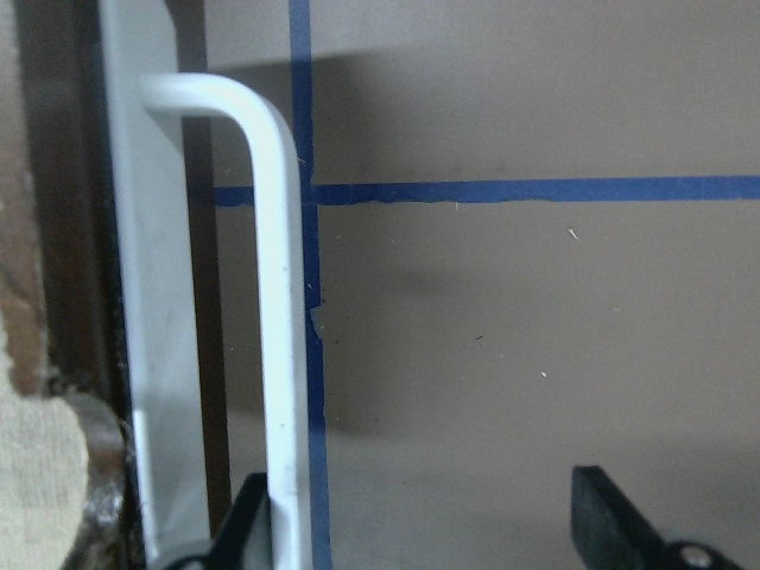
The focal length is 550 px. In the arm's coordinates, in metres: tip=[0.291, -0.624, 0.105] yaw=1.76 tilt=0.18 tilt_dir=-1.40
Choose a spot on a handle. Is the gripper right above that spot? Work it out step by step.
Handle: at (178, 94)
Going straight down, the gripper lands at: (449, 386)
Gap right in the picture: about -0.049 m
Gap up in the picture: about 0.106 m
Picture right, in the arm's axes = (cos(yaw), sin(yaw)) = (cos(1.76), sin(1.76)) = (-0.188, 0.982)
Picture up, in the arm's axes = (-sin(yaw), cos(yaw)) = (-0.982, -0.188)
Move = gap right * picture right + gap up * picture up = -0.049 * (-0.188, 0.982) + 0.106 * (-0.982, -0.188) = (-0.095, -0.068) m
Target = tip + move = (0.291, -0.624) + (-0.095, -0.068) = (0.196, -0.692) m
Distance to move = sqrt((-0.095)^2 + (-0.068)^2) = 0.117 m
Lined up (within 0.02 m)? 0.117 >= 0.02, so no
